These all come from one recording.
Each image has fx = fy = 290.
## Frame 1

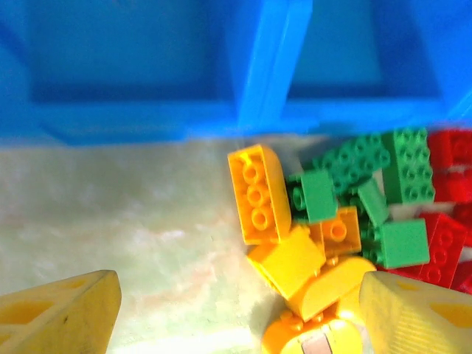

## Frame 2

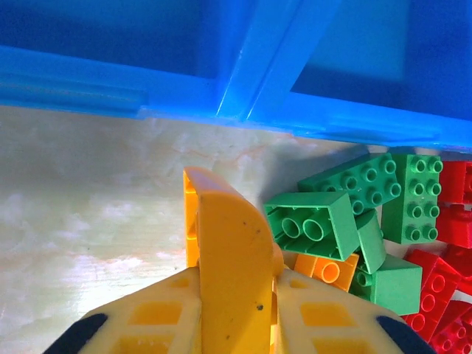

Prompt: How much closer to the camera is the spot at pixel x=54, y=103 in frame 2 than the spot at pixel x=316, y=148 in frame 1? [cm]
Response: 11.9 cm.

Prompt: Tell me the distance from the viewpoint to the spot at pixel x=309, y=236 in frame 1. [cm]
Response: Approx. 21.0 cm.

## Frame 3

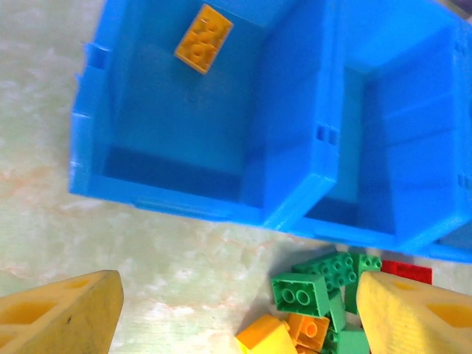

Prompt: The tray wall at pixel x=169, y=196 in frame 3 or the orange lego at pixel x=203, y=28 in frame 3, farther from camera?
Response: The orange lego.

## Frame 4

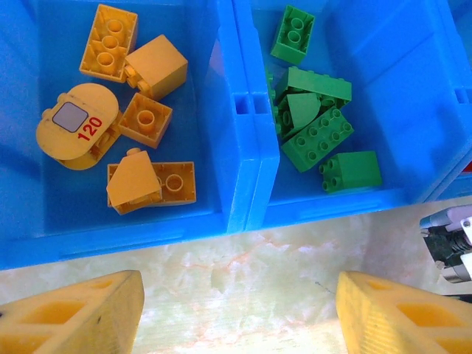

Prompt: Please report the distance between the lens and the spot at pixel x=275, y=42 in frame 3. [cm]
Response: Approx. 29.5 cm.

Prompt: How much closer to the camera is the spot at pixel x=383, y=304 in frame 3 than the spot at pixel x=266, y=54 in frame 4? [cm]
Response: 21.3 cm.

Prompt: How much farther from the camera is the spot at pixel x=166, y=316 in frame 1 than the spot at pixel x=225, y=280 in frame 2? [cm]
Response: 12.9 cm.

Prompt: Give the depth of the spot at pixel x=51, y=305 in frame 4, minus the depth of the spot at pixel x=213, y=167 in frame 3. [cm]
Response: -21.0 cm.

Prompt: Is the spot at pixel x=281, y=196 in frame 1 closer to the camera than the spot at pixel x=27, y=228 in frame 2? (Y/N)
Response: N.

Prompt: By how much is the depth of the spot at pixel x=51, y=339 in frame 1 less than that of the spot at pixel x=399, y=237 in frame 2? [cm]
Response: 14.1 cm.

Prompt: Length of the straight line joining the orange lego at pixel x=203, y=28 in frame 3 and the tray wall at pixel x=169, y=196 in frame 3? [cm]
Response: Approx. 17.3 cm.

